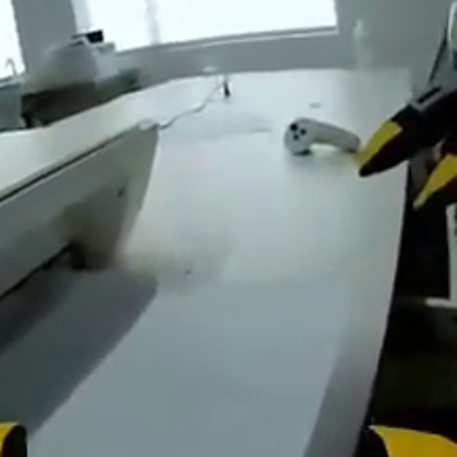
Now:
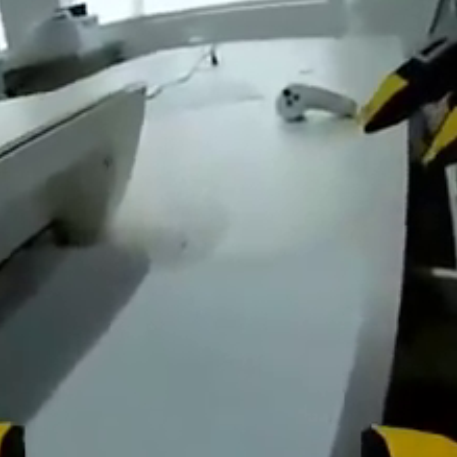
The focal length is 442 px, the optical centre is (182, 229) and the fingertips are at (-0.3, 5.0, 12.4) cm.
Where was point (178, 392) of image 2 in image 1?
[180, 401]
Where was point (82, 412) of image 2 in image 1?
[92, 417]
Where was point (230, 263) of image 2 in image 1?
[237, 289]
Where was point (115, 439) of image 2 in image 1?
[121, 440]
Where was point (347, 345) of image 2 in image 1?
[324, 378]
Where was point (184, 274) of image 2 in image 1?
[191, 298]
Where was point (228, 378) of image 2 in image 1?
[226, 389]
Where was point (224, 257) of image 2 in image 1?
[231, 283]
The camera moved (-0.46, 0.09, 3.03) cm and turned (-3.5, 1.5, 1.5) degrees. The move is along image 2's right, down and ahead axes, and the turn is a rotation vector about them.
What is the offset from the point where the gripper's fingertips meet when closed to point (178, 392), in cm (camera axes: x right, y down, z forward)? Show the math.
In image 1: (180, 401)
Lens distortion: too large to triangulate
Depth: about 20.4 cm
Right of the camera: about -0.2 cm
Down from the camera: about 7.9 cm
Offset = (right, down, depth) - fingertips = (-0.2, 7.9, 20.4) - (-0.3, 5.0, 12.4) = (0.1, 2.9, 8.0) cm
Between the fingers? no
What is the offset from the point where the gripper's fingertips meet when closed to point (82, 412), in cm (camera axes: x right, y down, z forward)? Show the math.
In image 1: (92, 417)
Lens distortion: too large to triangulate
Depth: about 20.9 cm
Right of the camera: about -5.2 cm
Down from the camera: about 9.4 cm
Offset = (right, down, depth) - fingertips = (-5.2, 9.4, 20.9) - (-0.3, 5.0, 12.4) = (-4.9, 4.4, 8.5) cm
Between the fingers? no
